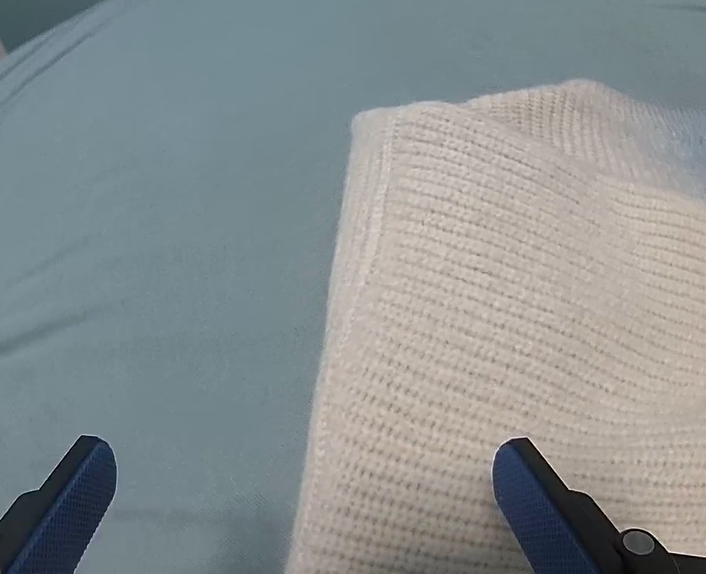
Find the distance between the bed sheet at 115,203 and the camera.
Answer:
Roughly 28.1 centimetres.
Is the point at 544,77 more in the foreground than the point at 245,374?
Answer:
No
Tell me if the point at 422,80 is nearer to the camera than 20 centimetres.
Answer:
No
